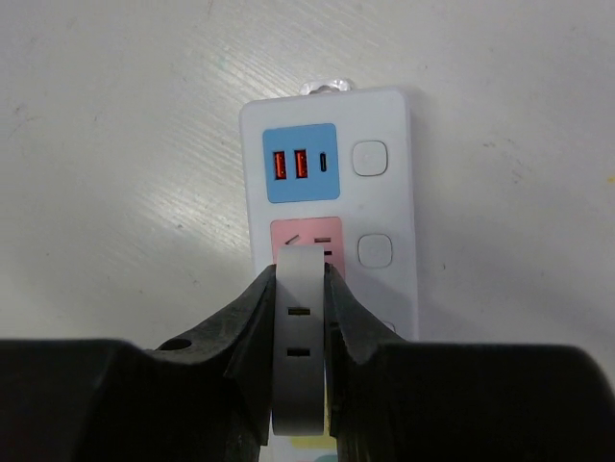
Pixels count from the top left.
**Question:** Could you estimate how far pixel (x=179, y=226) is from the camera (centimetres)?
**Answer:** 21.4 cm.

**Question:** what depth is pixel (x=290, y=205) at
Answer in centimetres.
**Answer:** 17.3 cm.

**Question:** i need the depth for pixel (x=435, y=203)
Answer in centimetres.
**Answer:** 19.3 cm.

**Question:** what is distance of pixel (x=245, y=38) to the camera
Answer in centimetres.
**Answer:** 19.4 cm.

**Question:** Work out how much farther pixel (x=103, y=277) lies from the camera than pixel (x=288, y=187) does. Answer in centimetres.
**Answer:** 5.3 cm.

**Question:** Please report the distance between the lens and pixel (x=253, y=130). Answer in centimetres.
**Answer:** 17.1 cm.

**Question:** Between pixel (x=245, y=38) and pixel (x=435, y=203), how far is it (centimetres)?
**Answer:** 13.0 cm.

